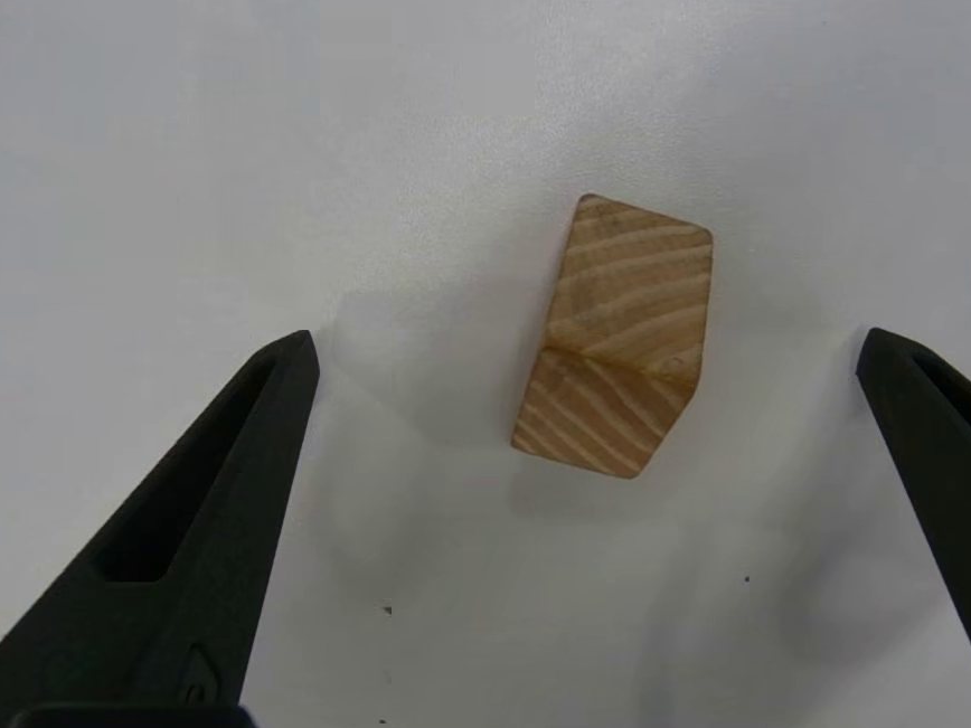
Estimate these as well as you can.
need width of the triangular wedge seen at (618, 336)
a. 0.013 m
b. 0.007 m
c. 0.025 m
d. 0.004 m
c
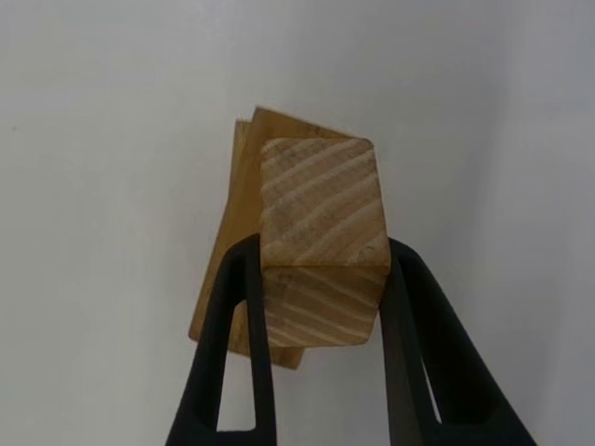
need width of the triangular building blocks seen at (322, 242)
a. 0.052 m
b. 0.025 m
b
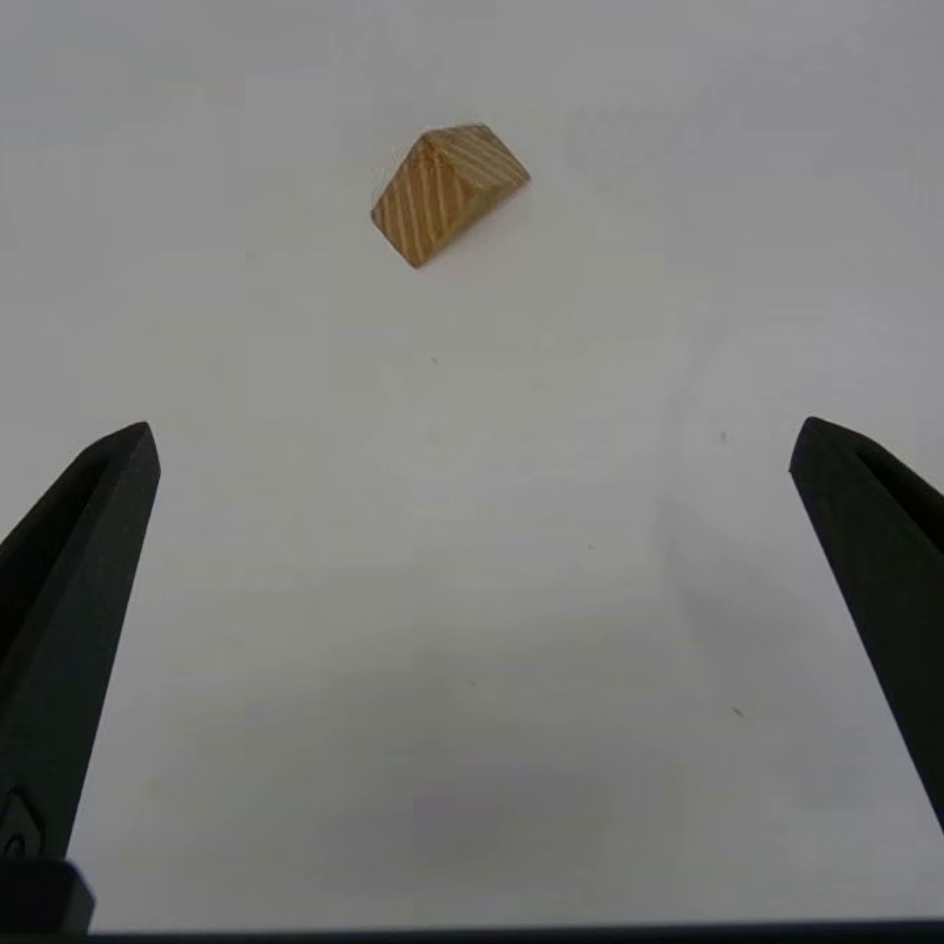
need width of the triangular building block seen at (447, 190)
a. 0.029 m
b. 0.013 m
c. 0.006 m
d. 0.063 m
a
